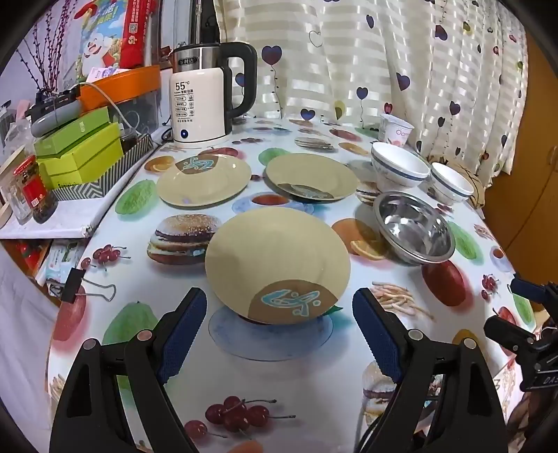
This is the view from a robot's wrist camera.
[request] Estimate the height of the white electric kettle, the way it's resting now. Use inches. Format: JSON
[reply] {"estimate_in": 8.2}
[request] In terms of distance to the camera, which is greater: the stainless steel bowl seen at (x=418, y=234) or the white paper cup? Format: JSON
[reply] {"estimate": "white paper cup"}
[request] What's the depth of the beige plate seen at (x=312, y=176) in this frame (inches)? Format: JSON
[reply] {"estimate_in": 13.5}
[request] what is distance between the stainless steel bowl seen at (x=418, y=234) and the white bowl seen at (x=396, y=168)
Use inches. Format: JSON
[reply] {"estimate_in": 4.1}
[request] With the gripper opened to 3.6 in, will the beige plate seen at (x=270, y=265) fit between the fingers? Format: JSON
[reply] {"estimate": false}
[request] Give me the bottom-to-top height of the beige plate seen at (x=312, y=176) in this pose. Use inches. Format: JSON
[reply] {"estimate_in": 0.6}
